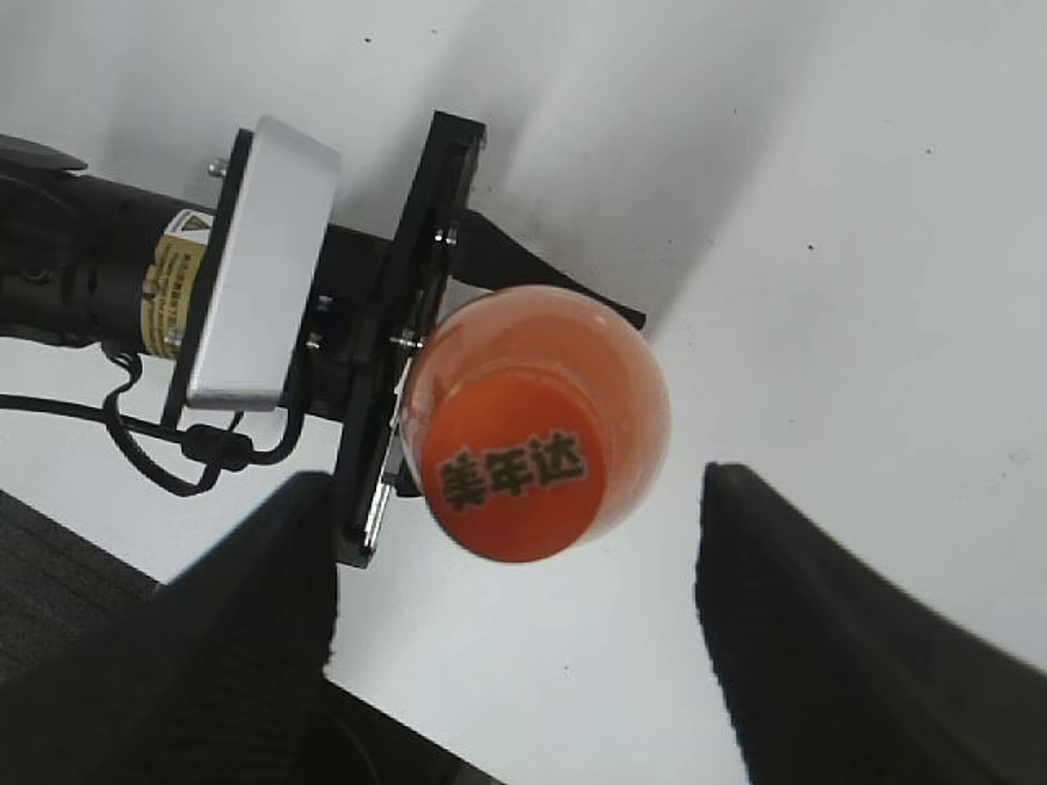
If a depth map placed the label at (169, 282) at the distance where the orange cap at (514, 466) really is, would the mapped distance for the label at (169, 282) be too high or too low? too low
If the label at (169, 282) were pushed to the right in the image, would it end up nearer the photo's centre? yes
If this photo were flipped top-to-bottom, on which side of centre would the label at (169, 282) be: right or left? left
